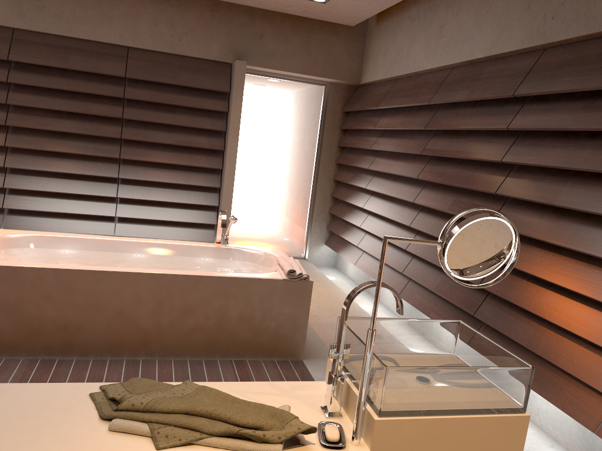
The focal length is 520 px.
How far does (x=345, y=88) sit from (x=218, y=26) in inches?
59.9

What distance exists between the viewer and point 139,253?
3583 millimetres

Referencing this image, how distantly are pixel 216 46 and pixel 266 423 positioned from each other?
453 cm

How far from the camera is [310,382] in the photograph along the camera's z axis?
1518mm

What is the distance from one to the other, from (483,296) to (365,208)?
74.3 inches

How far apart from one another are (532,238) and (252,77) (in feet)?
11.7

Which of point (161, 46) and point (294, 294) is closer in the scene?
point (294, 294)

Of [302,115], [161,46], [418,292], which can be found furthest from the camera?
[302,115]

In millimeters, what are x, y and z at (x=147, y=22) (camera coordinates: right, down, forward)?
(-1436, -1904, 4887)

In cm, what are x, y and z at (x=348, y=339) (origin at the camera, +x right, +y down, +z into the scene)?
(13, 31, 141)

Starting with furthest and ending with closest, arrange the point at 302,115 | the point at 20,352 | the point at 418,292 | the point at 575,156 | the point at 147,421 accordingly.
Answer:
the point at 302,115 → the point at 418,292 → the point at 20,352 → the point at 575,156 → the point at 147,421

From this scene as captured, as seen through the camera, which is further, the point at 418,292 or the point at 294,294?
the point at 418,292

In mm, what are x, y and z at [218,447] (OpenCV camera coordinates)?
(-181, 486, 1143)

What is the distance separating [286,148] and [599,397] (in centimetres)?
405

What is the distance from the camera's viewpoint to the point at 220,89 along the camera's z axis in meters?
5.09

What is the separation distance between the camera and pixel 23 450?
3.47ft

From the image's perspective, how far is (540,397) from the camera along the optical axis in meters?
2.85

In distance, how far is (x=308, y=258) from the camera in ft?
19.7

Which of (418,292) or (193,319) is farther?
(418,292)

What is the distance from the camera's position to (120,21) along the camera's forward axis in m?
4.83

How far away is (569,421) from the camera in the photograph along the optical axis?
2.64 m

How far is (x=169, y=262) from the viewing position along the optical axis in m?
3.44

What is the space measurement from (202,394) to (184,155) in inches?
162
